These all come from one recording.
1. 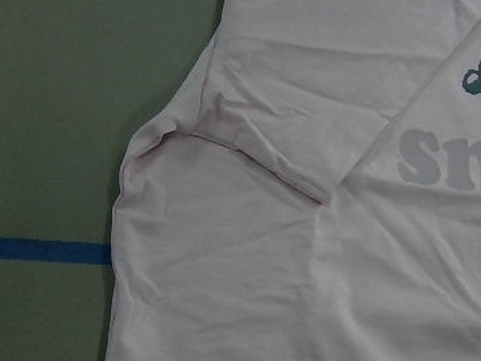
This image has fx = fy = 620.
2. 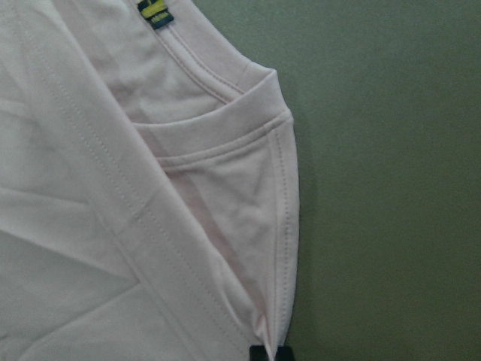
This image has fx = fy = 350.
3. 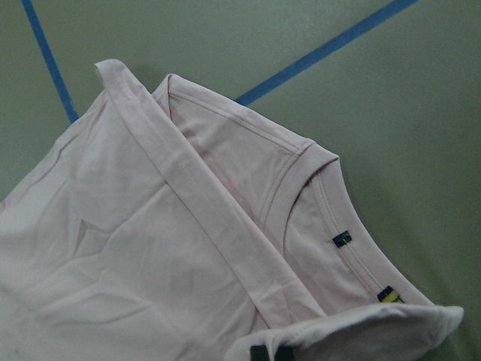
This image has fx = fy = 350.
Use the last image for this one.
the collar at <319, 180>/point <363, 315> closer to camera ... point <363, 315>
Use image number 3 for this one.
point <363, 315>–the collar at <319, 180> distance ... 10 centimetres
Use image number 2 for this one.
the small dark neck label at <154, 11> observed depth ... 17 centimetres
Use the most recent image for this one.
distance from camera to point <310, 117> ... 27 centimetres
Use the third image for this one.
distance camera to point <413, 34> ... 26 centimetres
